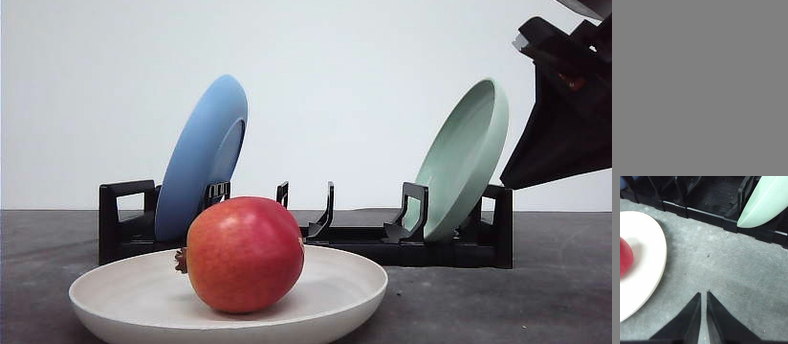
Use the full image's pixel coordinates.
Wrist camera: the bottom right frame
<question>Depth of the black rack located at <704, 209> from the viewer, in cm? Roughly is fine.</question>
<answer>27 cm</answer>
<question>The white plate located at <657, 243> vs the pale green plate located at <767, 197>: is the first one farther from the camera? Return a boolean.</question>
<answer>True</answer>
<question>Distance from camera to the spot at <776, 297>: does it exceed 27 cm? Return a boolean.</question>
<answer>False</answer>
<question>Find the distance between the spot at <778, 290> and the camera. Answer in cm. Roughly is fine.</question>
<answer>19 cm</answer>
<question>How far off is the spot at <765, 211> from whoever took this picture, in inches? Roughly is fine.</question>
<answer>5 in</answer>
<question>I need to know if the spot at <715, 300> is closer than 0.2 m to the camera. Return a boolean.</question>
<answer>True</answer>
